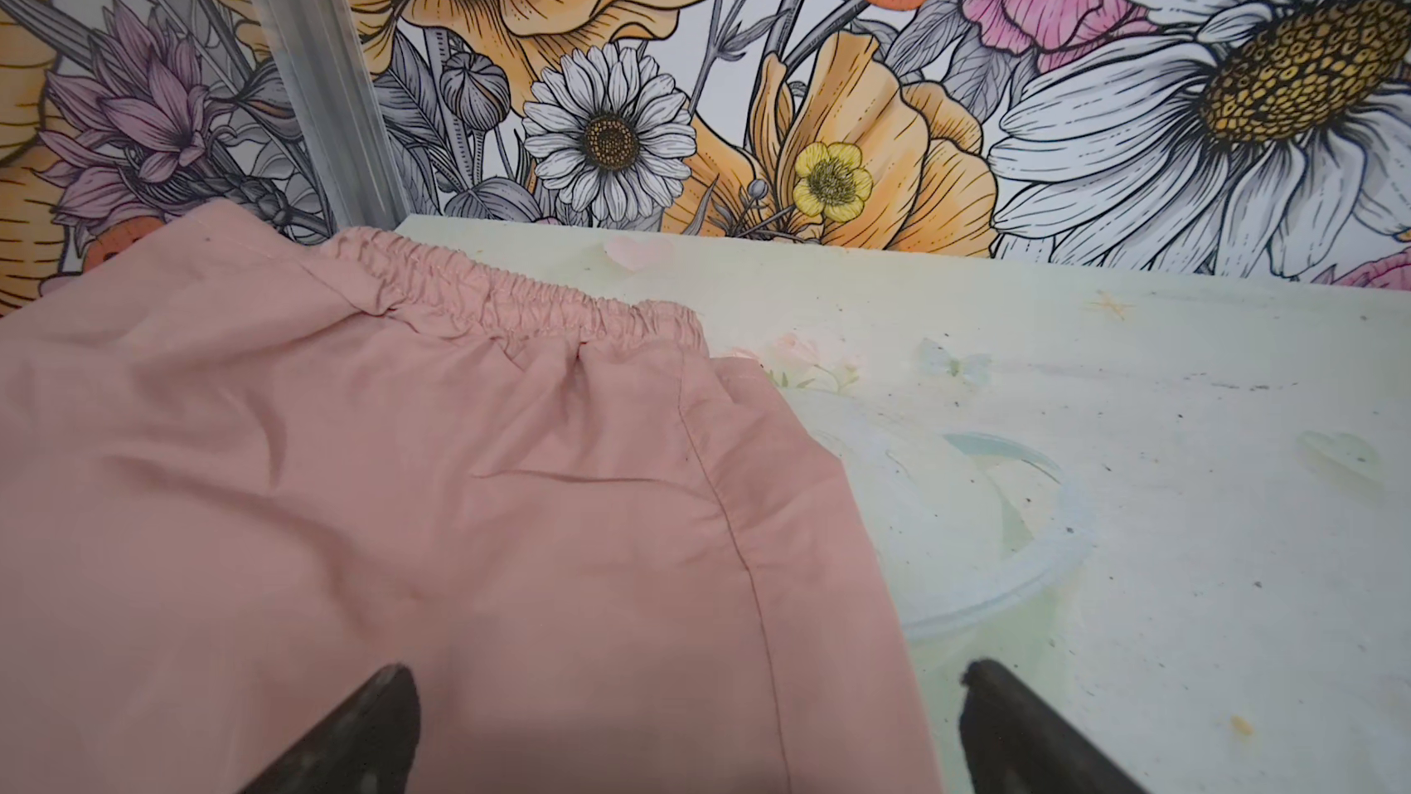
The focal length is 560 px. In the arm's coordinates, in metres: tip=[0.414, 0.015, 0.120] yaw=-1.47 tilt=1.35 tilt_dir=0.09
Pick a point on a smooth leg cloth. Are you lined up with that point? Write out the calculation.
Smooth leg cloth: pixel (278, 466)
Spot straight below the gripper: (684, 792)
Gap right in the picture ≈ -0.129 m
Gap up in the picture ≈ 0.083 m
Picture right, in the arm's axes = (cos(yaw), sin(yaw)) = (cos(-1.47), sin(-1.47)) = (0.101, -0.995)
Picture up, in the arm's axes = (-sin(yaw), cos(yaw)) = (0.995, 0.101)
Move = gap right × picture right + gap up × picture up = -0.129 × (0.101, -0.995) + 0.083 × (0.995, 0.101) = (0.070, 0.137) m
Goal = tip + move = (0.414, 0.015) + (0.070, 0.137) = (0.484, 0.152) m
Distance to move = √(0.070² + 0.137²) = 0.154 m
Lined up (within 0.02 m)? 0.154 ≥ 0.02, so no
